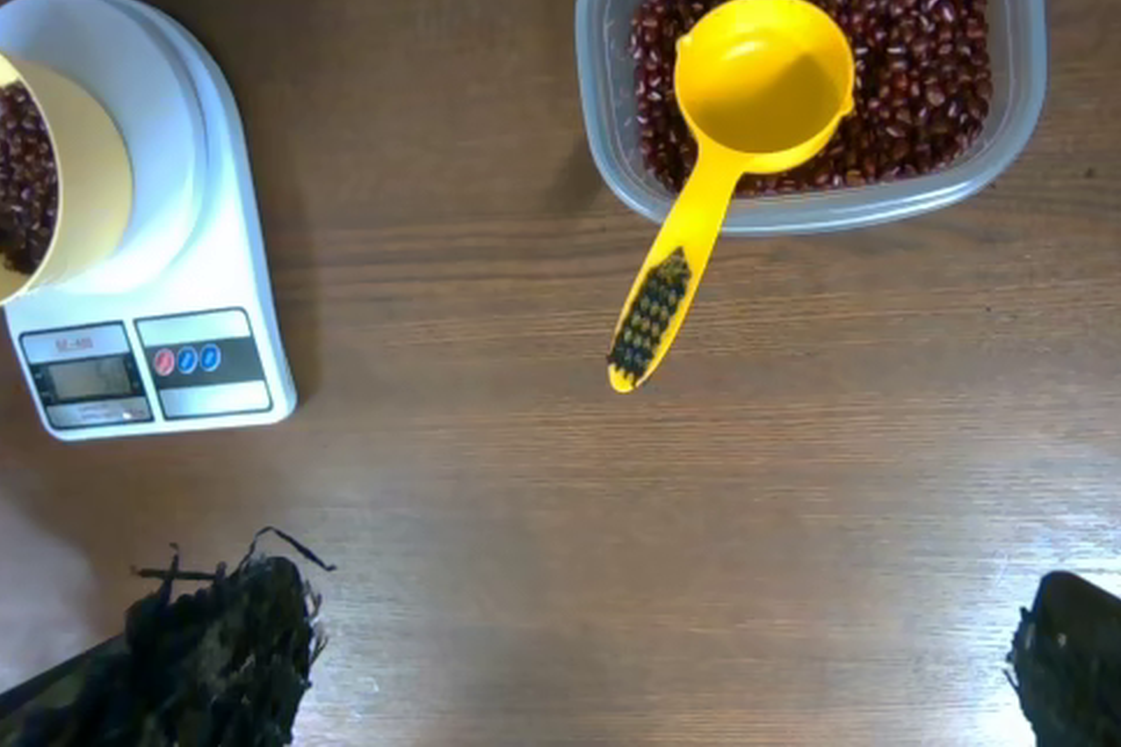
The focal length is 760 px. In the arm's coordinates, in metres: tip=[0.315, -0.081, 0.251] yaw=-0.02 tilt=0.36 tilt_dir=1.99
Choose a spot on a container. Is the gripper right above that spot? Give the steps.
Container: pixel (611, 144)
Where the gripper would land: (766, 348)
Gap right in the image ≈ -0.055 m
Gap up in the image ≈ 0.084 m
Image right, in the arm's axes = (cos(yaw), sin(yaw)) = (cos(-0.02), sin(-0.02)) = (1.000, -0.020)
Image up, in the arm's axes = (-sin(yaw), cos(yaw)) = (0.020, 1.000)
Move = gap right × image right + gap up × image up = -0.055 × (1.000, -0.020) + 0.084 × (0.020, 1.000) = (-0.053, 0.085) m
Target = tip + move = (0.315, -0.081) + (-0.053, 0.085) = (0.262, 0.004) m
Distance to move = √((-0.053)² + 0.085²) = 0.100 m
Lined up (within 0.02 m)? 0.100 ≥ 0.02, so no
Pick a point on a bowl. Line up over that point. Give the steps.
Bowl: pixel (82, 168)
Where the gripper would land: (766, 348)
Gap right in the image ≈ -0.289 m
Gap up in the image ≈ 0.078 m
Image right, in the arm's axes = (cos(yaw), sin(yaw)) = (cos(-0.02), sin(-0.02)) = (1.000, -0.020)
Image up, in the arm's axes = (-sin(yaw), cos(yaw)) = (0.020, 1.000)
Move = gap right × image right + gap up × image up = -0.289 × (1.000, -0.020) + 0.078 × (0.020, 1.000) = (-0.287, 0.084) m
Target = tip + move = (0.315, -0.081) + (-0.287, 0.084) = (0.028, 0.003) m
Distance to move = √((-0.287)² + 0.084²) = 0.299 m
Lined up before the move (within 0.02 m)? 0.299 ≥ 0.02, so no
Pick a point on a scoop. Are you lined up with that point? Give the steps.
Scoop: pixel (755, 80)
Where the gripper would land: (766, 348)
Gap right in the image ≈ -0.003 m
Gap up in the image ≈ 0.108 m
Image right, in the arm's axes = (cos(yaw), sin(yaw)) = (cos(-0.02), sin(-0.02)) = (1.000, -0.020)
Image up, in the arm's axes = (-sin(yaw), cos(yaw)) = (0.020, 1.000)
Move = gap right × image right + gap up × image up = -0.003 × (1.000, -0.020) + 0.108 × (0.020, 1.000) = (-0.001, 0.108) m
Target = tip + move = (0.315, -0.081) + (-0.001, 0.108) = (0.314, 0.027) m
Distance to move = √((-0.001)² + 0.108²) = 0.108 m
Lined up (within 0.02 m)? 0.108 ≥ 0.02, so no
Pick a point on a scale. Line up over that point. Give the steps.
Scale: pixel (156, 258)
Where the gripper would land: (766, 348)
Gap right in the image ≈ -0.294 m
Gap up in the image ≈ 0.040 m
Image right, in the arm's axes = (cos(yaw), sin(yaw)) = (cos(-0.02), sin(-0.02)) = (1.000, -0.020)
Image up, in the arm's axes = (-sin(yaw), cos(yaw)) = (0.020, 1.000)
Move = gap right × image right + gap up × image up = -0.294 × (1.000, -0.020) + 0.040 × (0.020, 1.000) = (-0.293, 0.046) m
Target = tip + move = (0.315, -0.081) + (-0.293, 0.046) = (0.022, -0.035) m
Distance to move = √((-0.293)² + 0.046²) = 0.297 m
Lined up before the move (within 0.02 m)? 0.297 ≥ 0.02, so no
